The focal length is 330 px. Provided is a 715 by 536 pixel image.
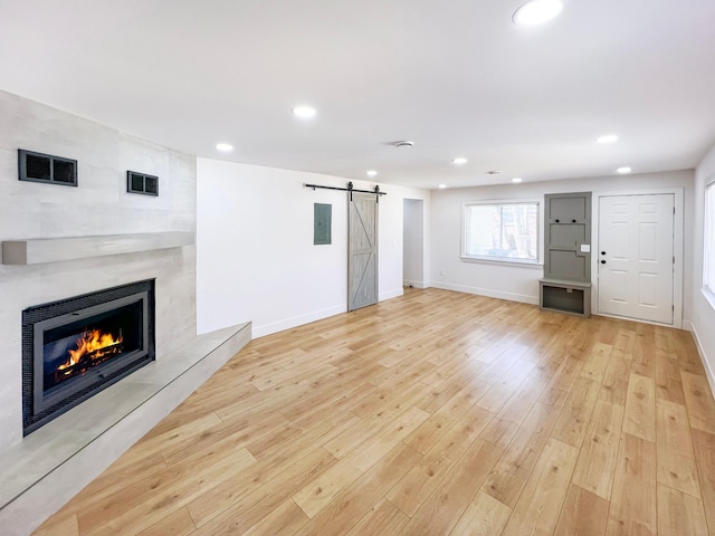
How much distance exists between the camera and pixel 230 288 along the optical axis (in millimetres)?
4250

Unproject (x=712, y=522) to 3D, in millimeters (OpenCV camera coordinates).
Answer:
(1855, 1329, 1738)

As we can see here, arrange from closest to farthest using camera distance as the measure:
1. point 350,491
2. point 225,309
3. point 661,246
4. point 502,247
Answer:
point 350,491 < point 225,309 < point 661,246 < point 502,247

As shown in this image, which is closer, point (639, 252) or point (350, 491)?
point (350, 491)

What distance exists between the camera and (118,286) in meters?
2.82

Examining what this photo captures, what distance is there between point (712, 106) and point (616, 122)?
0.51 meters

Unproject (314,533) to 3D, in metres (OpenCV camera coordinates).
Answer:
(-0.22, 1.34, 1.68)

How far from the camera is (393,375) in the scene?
11.3ft

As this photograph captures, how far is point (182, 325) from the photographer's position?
365 centimetres

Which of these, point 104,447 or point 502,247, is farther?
point 502,247

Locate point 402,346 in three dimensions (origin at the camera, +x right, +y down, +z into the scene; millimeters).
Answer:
(581, 1012, 4270)

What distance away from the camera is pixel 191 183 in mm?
3811

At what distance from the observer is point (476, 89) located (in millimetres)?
1942

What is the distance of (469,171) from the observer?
16.2 feet

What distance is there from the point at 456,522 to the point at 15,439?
258 centimetres

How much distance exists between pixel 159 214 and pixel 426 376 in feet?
10.3

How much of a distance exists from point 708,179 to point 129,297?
5873mm

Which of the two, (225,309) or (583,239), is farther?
(583,239)

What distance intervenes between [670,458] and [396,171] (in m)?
4.17

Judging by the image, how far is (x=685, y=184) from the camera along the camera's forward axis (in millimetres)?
4840

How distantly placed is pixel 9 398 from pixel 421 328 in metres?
4.28

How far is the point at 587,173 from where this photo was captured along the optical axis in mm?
5164

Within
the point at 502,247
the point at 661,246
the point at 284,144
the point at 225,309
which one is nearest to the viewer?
the point at 284,144
